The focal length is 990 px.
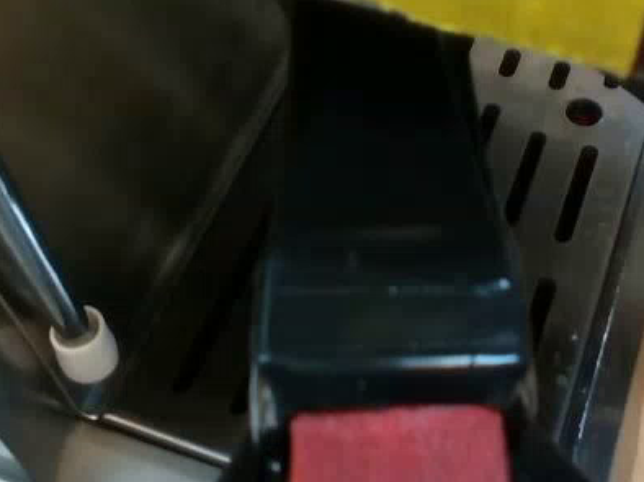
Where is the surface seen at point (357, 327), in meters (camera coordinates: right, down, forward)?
(0.004, 0.009, 0.100)

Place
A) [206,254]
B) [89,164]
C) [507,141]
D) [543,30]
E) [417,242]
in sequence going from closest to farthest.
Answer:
[543,30], [417,242], [89,164], [206,254], [507,141]

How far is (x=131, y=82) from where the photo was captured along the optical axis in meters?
0.23

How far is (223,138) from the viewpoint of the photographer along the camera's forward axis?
28.7cm

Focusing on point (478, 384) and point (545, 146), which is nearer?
point (478, 384)

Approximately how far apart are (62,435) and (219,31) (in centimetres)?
11.2

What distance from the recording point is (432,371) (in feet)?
0.32

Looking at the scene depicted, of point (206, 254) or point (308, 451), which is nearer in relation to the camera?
point (308, 451)

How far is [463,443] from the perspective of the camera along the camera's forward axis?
3.79 inches

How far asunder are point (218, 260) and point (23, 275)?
8.3 centimetres

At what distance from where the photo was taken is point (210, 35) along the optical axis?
0.864 ft

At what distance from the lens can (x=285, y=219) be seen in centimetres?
10.9

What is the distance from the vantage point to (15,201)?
17.8 cm

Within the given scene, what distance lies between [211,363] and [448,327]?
0.16 meters

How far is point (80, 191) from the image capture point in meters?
0.22

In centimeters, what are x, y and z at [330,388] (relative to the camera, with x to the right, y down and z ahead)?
(0.1, 1.5, 9.8)

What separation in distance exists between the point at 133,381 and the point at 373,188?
155 mm

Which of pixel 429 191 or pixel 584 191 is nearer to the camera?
pixel 429 191

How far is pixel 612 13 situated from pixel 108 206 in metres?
0.17

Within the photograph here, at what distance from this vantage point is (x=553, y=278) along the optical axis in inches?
10.53

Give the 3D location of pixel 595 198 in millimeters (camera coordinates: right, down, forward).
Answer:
(78, -12, 283)

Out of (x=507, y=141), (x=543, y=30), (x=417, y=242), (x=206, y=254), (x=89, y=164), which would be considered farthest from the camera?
(x=507, y=141)

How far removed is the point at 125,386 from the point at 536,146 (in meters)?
0.14
